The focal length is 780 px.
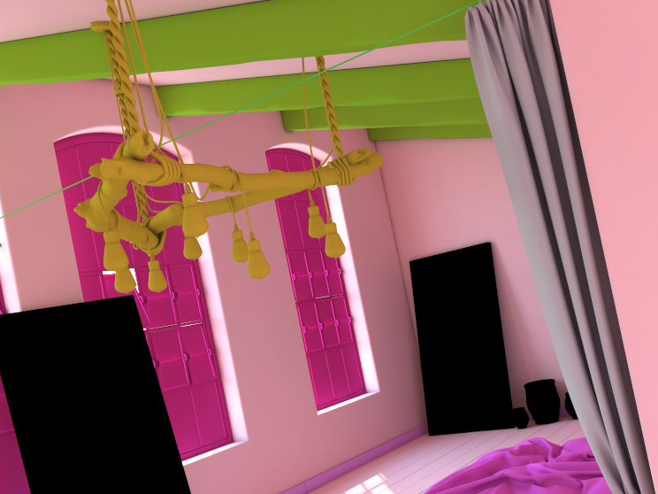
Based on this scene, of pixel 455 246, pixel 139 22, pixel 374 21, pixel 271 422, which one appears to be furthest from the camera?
pixel 455 246

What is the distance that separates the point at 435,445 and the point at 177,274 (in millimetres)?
3641

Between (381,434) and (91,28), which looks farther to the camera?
(381,434)

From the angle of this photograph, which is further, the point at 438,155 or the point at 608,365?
the point at 438,155

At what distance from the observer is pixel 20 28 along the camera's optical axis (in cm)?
489

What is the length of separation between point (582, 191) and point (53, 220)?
4.56 metres

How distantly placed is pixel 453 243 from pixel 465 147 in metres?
1.19

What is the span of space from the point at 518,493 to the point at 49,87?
15.7ft

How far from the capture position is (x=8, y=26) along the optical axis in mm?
4821

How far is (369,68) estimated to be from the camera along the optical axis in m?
6.03

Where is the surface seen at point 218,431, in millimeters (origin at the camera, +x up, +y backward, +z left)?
(-1752, -7439, 1053)

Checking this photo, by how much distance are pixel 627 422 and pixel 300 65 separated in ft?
13.3

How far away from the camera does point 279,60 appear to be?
5.84m

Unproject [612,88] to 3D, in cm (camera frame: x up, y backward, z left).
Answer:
(55, -269, -98)

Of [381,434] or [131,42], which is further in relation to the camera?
[381,434]

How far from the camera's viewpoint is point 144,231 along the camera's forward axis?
4326 millimetres

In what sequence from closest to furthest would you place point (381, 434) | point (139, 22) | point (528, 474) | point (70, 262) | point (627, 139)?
point (627, 139)
point (139, 22)
point (528, 474)
point (70, 262)
point (381, 434)

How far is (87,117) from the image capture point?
678 cm

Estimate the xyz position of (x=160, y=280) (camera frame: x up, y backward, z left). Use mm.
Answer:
(-184, -4356, 924)

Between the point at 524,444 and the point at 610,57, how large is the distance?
376 cm

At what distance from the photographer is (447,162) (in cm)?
978

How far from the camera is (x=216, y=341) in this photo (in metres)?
7.61

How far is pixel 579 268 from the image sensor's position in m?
3.00
